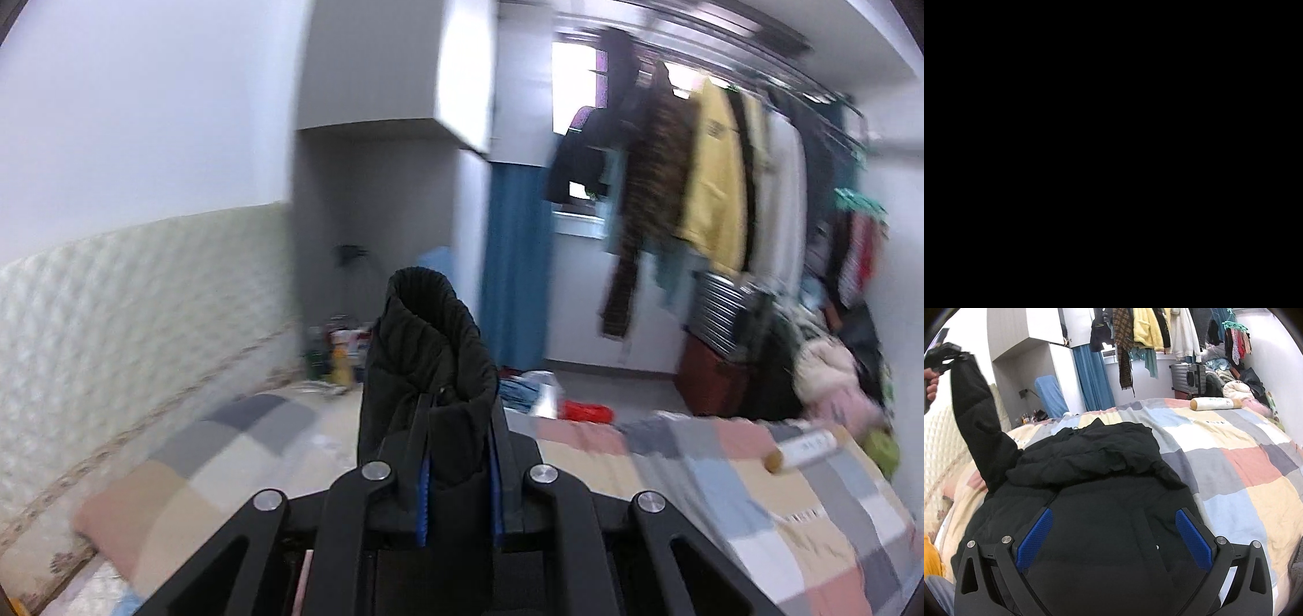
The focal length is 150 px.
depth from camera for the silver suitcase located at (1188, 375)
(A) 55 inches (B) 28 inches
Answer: A
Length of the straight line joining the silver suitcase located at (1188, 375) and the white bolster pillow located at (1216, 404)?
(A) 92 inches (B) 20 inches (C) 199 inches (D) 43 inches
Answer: D
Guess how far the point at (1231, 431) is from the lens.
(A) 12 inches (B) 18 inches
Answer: B
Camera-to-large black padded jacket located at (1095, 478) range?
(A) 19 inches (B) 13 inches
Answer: B
